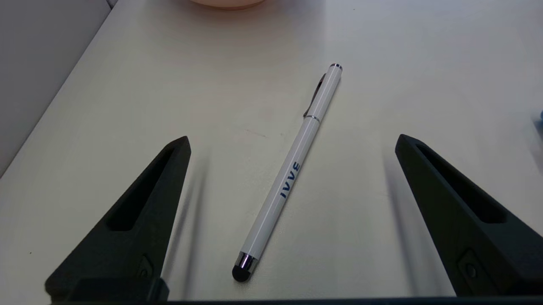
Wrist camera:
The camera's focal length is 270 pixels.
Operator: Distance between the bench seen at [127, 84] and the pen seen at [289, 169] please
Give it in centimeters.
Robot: About 13 centimeters
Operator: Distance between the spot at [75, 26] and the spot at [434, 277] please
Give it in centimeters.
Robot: About 27 centimeters
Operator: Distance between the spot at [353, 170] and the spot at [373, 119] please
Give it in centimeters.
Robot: About 4 centimeters
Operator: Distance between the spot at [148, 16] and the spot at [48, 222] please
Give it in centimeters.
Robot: About 17 centimeters
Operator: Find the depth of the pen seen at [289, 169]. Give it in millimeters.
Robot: About 140 millimeters
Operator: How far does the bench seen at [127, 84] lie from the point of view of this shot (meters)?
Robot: About 0.19 meters
